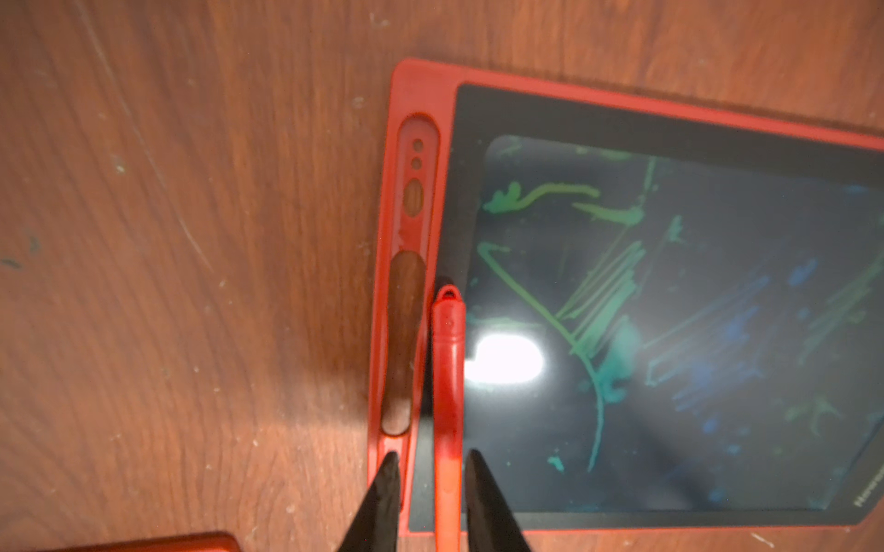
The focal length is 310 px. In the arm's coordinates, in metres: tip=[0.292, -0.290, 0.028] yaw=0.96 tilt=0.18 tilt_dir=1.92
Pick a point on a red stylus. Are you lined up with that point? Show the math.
Red stylus: at (447, 382)
Where the gripper would land: (436, 458)
Gap right in the image ≈ 0.003 m
Gap up in the image ≈ 0.025 m
Image right, in the arm's axes = (cos(yaw), sin(yaw)) = (cos(0.96), sin(0.96)) = (0.574, 0.819)
Image up, in the arm's axes = (-sin(yaw), cos(yaw)) = (-0.819, 0.574)
Move = gap right * image right + gap up * image up = 0.003 * (0.574, 0.819) + 0.025 * (-0.819, 0.574) = (-0.019, 0.017) m
New position = tip + move = (0.292, -0.290) + (-0.019, 0.017) = (0.273, -0.273) m
Length of the move = sqrt((-0.019)^2 + 0.017^2) = 0.025 m
Lined up (within 0.02 m)? 0.025 >= 0.02, so no
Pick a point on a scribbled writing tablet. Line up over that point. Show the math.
Scribbled writing tablet: at (669, 335)
Where the gripper would land: (436, 458)
Gap right in the image ≈ 0.075 m
Gap up in the image ≈ 0.032 m
Image right, in the arm's axes = (cos(yaw), sin(yaw)) = (cos(0.96), sin(0.96)) = (0.574, 0.819)
Image up, in the arm's axes = (-sin(yaw), cos(yaw)) = (-0.819, 0.574)
Move = gap right * image right + gap up * image up = 0.075 * (0.574, 0.819) + 0.032 * (-0.819, 0.574) = (0.017, 0.080) m
New position = tip + move = (0.292, -0.290) + (0.017, 0.080) = (0.309, -0.210) m
Length of the move = sqrt(0.017^2 + 0.080^2) = 0.082 m
Already lined up (within 0.02 m)? 0.082 >= 0.02, so no
